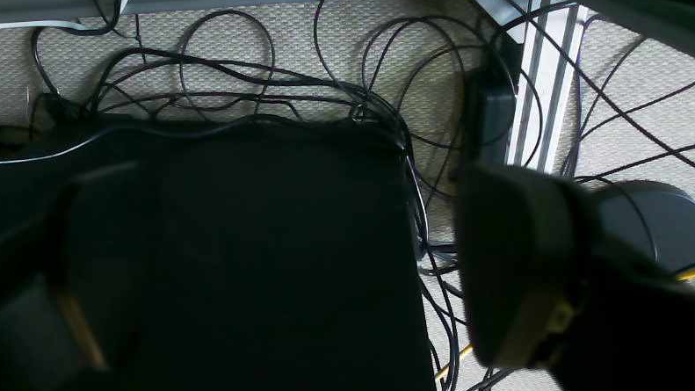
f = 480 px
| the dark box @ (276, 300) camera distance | 354 millimeters. |
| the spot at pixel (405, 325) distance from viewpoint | 332 millimeters. |
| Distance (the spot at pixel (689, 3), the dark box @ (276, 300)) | 307 millimeters. |
